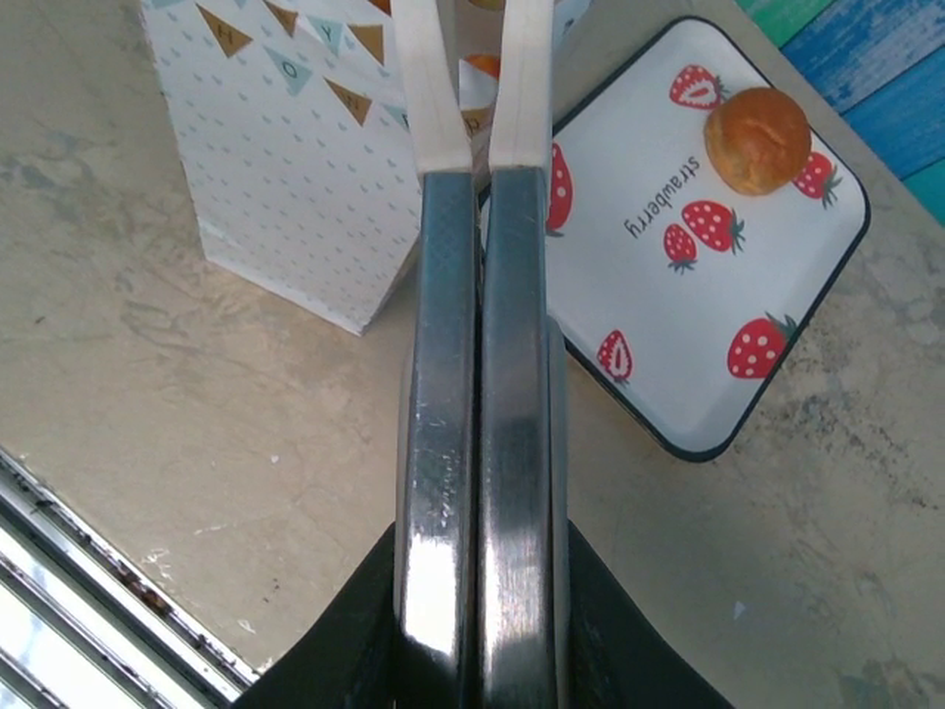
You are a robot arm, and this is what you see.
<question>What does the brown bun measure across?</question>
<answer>It measures about 3.3 inches.</answer>
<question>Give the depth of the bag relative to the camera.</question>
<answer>Roughly 7.3 inches from the viewpoint.</answer>
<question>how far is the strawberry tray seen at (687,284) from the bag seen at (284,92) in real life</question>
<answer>My estimate is 14.9 inches.</answer>
